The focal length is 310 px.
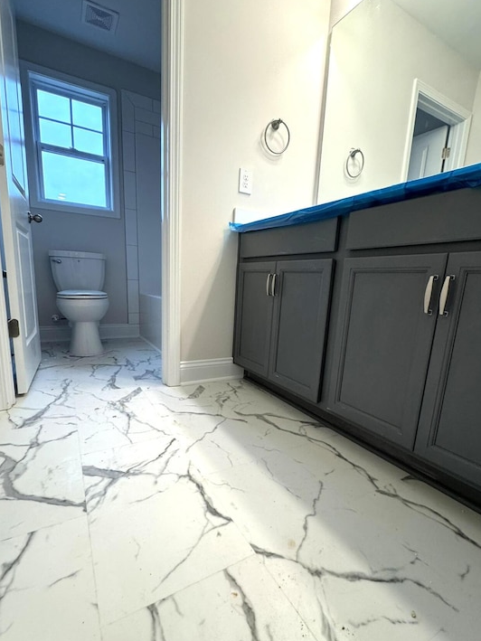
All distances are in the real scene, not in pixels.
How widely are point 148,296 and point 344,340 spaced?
6.41 ft

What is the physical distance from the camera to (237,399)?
1.48m

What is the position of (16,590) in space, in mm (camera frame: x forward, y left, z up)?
(521, 403, -490)

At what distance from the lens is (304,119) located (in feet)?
5.84

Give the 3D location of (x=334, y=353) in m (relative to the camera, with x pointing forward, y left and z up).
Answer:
(1.10, -0.34, -0.12)

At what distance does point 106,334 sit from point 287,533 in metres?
2.55

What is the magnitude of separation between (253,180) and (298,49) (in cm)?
72

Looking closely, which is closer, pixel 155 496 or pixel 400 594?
pixel 400 594

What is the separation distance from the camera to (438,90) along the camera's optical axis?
1470 millimetres

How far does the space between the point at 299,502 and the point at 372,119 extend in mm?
1933

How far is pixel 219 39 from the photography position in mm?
1536

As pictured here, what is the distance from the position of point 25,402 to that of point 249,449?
1.02 meters

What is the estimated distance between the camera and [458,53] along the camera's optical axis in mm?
1378

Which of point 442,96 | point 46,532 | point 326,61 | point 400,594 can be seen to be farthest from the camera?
point 326,61

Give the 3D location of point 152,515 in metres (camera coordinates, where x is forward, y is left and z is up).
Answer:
(0.71, 0.21, -0.48)

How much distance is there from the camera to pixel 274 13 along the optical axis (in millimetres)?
1650

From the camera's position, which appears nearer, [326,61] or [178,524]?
[178,524]

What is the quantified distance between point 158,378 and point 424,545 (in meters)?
1.40

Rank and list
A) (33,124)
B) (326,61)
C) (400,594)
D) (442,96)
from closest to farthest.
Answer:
(400,594) < (442,96) < (326,61) < (33,124)

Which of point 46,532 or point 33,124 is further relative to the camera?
point 33,124

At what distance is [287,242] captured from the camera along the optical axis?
4.40 feet

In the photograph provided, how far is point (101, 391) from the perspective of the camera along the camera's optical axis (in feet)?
4.92

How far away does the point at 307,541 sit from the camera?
25.9 inches
